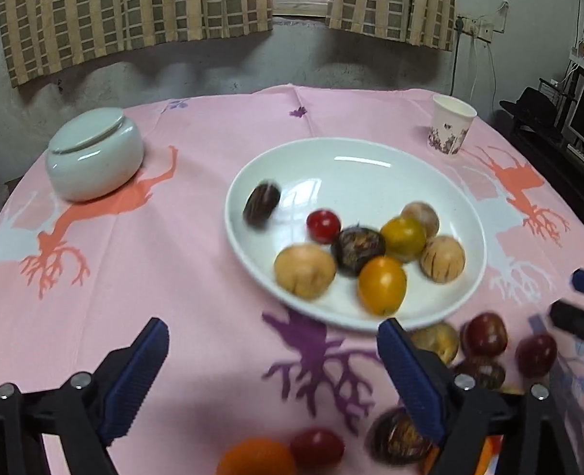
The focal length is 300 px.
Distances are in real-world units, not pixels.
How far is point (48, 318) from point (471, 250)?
0.397 metres

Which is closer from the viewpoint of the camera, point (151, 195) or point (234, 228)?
point (234, 228)

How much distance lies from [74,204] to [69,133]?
0.300ft

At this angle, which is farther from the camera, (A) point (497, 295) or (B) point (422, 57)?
(B) point (422, 57)

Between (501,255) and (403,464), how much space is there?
24.6 cm

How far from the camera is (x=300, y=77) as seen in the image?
920mm

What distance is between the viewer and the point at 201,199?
307mm

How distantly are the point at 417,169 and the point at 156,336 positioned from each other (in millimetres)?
333

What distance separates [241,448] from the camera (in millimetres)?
126

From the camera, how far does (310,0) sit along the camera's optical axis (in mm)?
735

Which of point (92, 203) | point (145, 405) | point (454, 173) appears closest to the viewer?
point (145, 405)

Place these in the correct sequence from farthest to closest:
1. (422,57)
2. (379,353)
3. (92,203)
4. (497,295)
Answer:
(422,57)
(92,203)
(497,295)
(379,353)

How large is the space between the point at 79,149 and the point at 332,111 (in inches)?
15.18

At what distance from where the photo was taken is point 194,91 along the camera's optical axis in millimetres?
877

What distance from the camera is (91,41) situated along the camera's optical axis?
24.40 inches

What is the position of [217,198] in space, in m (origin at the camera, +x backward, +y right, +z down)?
(-0.308, -0.080, -0.041)

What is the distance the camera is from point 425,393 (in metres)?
0.073

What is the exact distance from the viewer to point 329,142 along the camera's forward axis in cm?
35.3

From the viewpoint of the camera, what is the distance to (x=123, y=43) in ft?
2.123

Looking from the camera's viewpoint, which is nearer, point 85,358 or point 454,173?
point 85,358

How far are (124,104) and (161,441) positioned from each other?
1.035 meters

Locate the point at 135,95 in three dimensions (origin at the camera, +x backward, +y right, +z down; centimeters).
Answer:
(-82.3, -52.4, -48.9)

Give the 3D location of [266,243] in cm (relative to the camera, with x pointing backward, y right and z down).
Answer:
(-26.2, -2.3, 0.5)
